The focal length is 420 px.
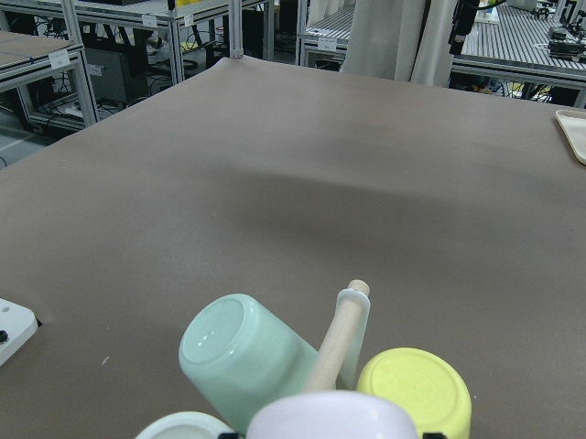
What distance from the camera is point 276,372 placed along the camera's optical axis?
0.788ft

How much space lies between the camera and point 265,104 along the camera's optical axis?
101.1 centimetres

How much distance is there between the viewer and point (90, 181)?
684mm

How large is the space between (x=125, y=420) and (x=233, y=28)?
1.211m

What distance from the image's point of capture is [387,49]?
5.677ft

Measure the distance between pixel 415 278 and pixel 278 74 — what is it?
2.856 feet

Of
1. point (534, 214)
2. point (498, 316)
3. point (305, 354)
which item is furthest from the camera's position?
point (534, 214)

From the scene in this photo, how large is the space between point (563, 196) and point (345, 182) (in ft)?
1.208

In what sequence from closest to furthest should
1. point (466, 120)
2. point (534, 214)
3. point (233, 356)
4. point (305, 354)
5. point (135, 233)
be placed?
point (233, 356)
point (305, 354)
point (135, 233)
point (534, 214)
point (466, 120)

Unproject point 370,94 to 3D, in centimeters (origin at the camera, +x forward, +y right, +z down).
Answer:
(111.0, 20.0, -32.4)

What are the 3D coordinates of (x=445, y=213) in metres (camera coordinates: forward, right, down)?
(0.655, 0.234, -0.007)

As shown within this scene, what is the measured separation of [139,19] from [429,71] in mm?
1435

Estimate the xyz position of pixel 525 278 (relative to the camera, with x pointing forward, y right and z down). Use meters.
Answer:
(0.537, 0.293, 0.077)

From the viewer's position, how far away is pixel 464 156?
2.706ft

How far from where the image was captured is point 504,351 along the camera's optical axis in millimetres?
440

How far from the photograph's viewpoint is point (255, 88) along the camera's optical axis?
1.110 m

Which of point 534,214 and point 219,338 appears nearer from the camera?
point 219,338

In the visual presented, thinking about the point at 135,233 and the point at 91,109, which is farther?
the point at 91,109

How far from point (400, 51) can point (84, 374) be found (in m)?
1.611

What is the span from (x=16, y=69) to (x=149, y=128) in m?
0.783

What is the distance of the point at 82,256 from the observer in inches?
21.03

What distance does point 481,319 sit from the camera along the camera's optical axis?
476 millimetres

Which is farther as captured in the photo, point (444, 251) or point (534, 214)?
point (534, 214)
